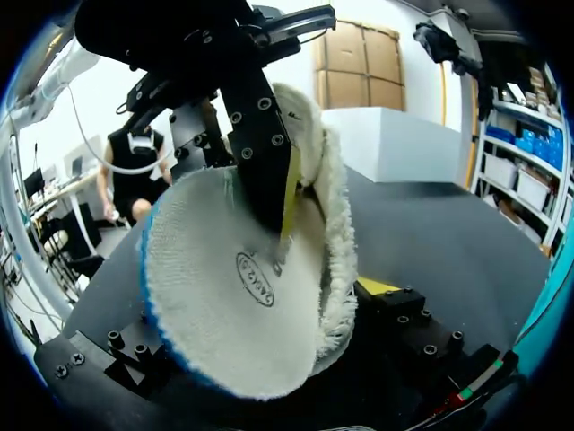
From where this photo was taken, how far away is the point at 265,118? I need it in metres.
roughly 0.070 m

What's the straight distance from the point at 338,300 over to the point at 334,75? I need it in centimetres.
roughly 152.4 cm

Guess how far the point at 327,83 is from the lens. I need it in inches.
roughly 45.2 in

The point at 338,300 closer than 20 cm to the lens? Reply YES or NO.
YES

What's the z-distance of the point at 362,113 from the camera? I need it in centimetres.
roughly 32.8 cm

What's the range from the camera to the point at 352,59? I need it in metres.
roughly 1.052 m

